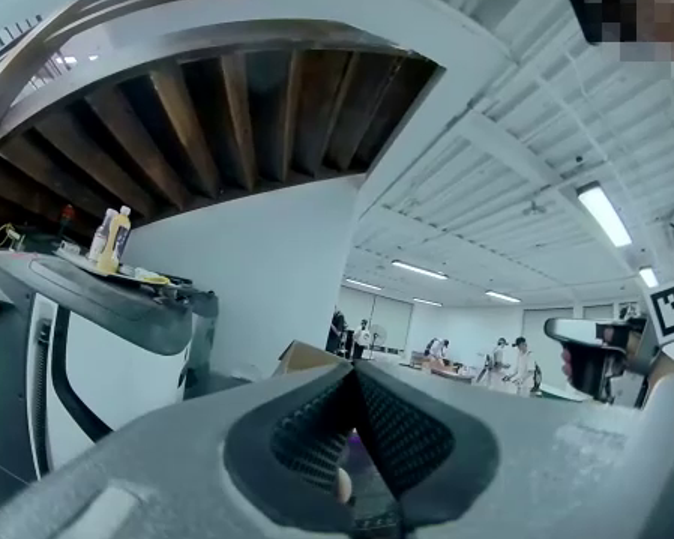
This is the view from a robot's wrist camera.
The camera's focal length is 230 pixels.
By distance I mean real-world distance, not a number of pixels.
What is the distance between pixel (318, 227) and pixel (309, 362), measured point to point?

approximately 1.10 metres

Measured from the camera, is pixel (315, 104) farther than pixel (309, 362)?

no

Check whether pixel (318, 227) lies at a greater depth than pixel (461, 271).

no

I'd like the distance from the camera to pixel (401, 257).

approximately 4.47 metres

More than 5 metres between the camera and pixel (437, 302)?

yes

